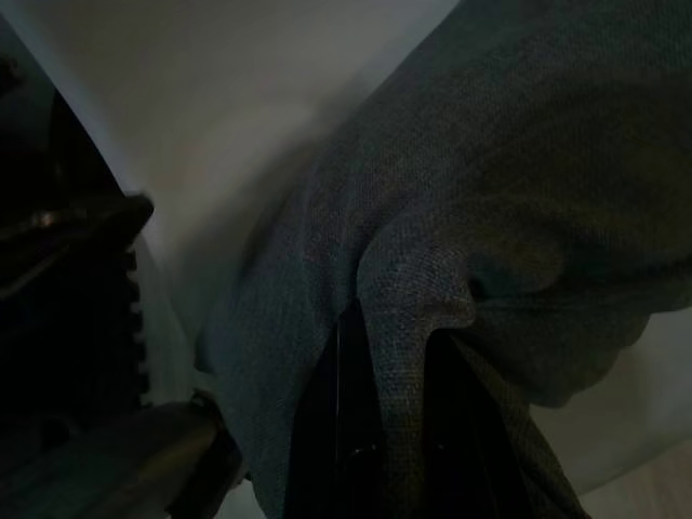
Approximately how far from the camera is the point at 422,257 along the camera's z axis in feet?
0.270

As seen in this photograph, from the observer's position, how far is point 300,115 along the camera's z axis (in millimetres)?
334

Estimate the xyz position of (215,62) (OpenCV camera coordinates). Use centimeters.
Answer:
(-9.3, -13.7, 31.2)

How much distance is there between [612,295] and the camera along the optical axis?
11.9 centimetres

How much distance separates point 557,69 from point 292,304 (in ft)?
0.310

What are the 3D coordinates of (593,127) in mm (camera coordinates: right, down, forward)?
(63, -32, 111)

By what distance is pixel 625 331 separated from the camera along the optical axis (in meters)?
0.127

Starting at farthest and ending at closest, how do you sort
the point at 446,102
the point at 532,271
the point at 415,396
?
1. the point at 446,102
2. the point at 532,271
3. the point at 415,396

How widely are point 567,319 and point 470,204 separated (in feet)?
0.166

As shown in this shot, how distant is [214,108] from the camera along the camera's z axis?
325 millimetres

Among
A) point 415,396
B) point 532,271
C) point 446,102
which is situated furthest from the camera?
point 446,102

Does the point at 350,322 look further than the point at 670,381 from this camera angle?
No

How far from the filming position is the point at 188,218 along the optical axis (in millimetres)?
328

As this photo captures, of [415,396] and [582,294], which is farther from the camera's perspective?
[582,294]

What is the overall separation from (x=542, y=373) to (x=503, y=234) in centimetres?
5.3

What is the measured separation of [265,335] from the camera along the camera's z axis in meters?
0.126

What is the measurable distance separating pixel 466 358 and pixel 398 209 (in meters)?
0.036

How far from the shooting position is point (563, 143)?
10.9 cm

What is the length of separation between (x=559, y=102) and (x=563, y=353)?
69 millimetres

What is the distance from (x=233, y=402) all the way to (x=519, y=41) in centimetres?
13.4

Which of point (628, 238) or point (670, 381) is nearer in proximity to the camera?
point (628, 238)

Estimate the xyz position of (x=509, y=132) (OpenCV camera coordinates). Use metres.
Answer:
(0.041, -0.030, 0.109)

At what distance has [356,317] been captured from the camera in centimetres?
8.7
